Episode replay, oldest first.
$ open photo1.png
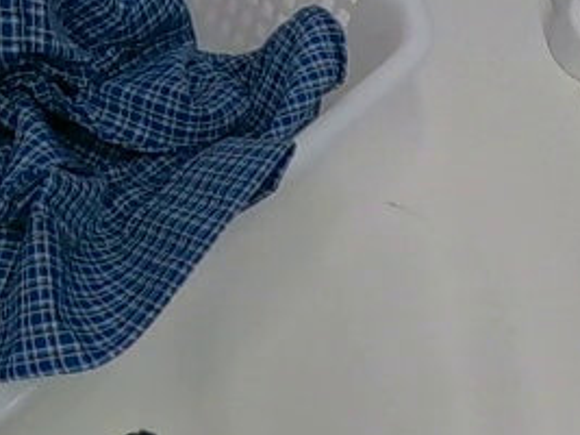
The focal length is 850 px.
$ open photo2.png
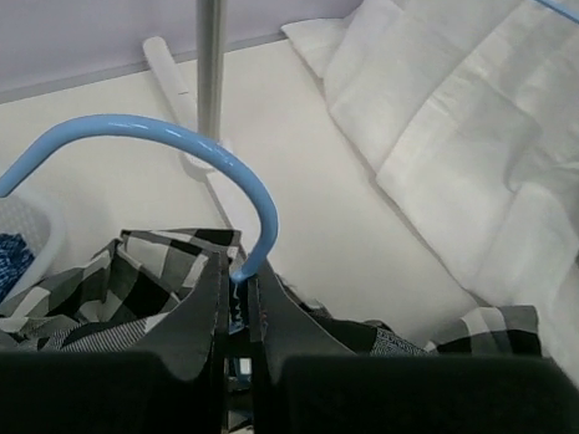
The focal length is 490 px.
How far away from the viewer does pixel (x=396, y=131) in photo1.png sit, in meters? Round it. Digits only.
0.50
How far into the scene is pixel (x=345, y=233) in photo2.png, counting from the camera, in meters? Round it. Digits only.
0.54
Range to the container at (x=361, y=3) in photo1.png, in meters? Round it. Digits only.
0.42
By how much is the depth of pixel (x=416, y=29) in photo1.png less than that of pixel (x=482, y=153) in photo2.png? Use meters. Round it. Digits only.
0.16
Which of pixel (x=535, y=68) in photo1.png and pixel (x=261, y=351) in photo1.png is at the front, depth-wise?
pixel (x=261, y=351) in photo1.png
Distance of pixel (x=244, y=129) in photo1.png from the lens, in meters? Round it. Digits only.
0.39
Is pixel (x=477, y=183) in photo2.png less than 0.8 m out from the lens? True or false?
True.
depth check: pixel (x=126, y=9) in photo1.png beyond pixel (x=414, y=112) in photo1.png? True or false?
False.
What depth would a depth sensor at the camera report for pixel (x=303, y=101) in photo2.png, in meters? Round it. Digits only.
0.61
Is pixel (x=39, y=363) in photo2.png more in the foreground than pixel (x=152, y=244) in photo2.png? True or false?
True.
